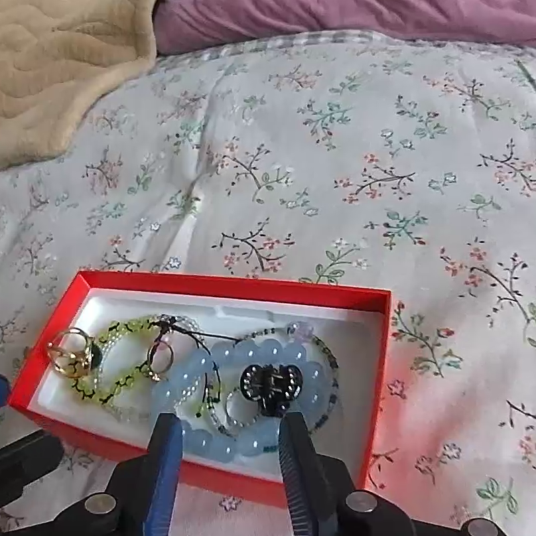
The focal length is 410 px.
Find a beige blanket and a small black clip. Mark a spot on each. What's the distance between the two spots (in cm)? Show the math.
Beige blanket: pixel (26, 40), depth: about 54.5 cm
Small black clip: pixel (272, 382), depth: about 16.9 cm
Gap in the image plane: about 67.3 cm
Depth gap = 54.5 - 16.9 = 37.6 cm
Straight-line distance = sqrt(gap in the image plane^2 + depth gap^2) = sqrt(67.3^2 + 37.6^2) = 77.1 cm
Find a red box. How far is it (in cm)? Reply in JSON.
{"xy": [219, 289], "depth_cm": 20.8}
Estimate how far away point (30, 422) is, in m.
0.238
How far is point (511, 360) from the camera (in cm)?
18.2
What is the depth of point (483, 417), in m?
0.171
